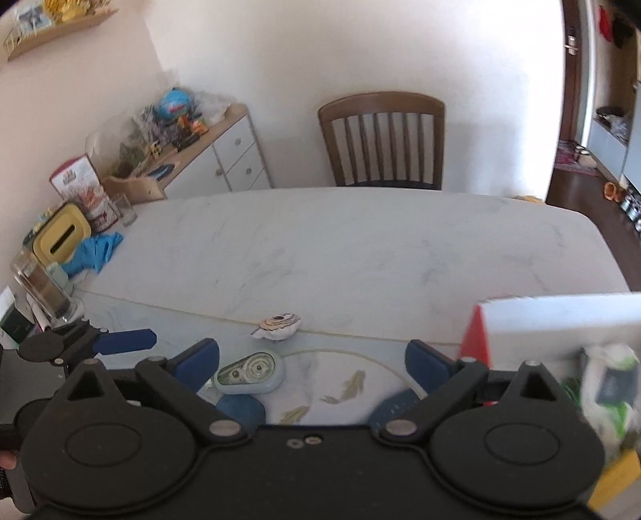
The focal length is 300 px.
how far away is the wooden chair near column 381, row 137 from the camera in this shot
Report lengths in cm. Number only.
102.0
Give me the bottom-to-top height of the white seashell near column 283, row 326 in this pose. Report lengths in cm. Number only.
4.0
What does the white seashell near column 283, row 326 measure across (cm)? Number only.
2.7
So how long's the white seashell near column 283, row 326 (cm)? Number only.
6.0
